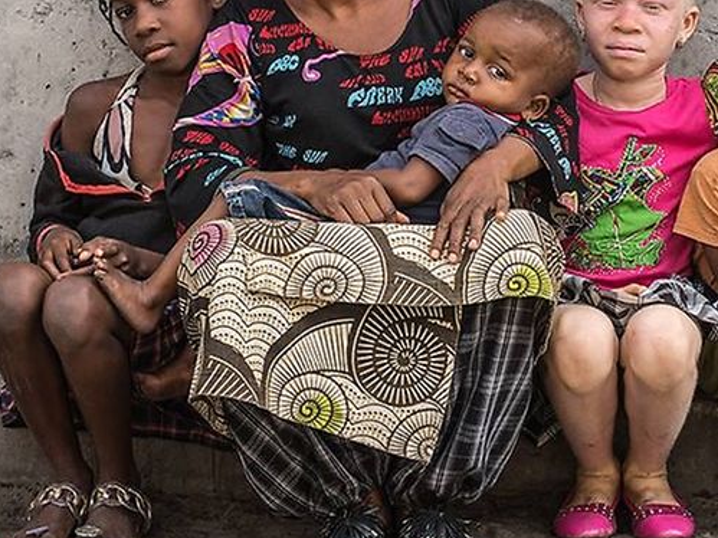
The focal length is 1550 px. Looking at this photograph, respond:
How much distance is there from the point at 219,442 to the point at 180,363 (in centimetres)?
28

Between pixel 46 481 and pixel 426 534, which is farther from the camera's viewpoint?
pixel 46 481

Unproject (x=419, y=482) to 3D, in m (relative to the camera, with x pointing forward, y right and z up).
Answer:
(3.39, 0.13, -0.47)

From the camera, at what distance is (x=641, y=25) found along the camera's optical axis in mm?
3636

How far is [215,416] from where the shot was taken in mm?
3390

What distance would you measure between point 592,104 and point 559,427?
2.60 feet

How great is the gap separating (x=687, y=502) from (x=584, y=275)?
0.65 metres

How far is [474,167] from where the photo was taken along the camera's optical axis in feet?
11.1

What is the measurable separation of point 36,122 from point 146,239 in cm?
61

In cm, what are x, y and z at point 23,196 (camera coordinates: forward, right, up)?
(419, -89, 19)

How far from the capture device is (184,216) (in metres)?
3.55

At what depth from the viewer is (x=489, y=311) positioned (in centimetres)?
332

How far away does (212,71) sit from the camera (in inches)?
144

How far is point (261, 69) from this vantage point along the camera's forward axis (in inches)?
145

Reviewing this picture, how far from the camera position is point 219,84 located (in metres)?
3.64

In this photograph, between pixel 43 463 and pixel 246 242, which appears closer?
pixel 246 242

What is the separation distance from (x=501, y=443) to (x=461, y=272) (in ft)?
1.46

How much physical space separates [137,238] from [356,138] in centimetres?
58

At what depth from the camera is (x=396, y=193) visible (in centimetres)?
339

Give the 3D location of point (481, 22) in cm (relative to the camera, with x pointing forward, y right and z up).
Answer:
(350, 28, 56)
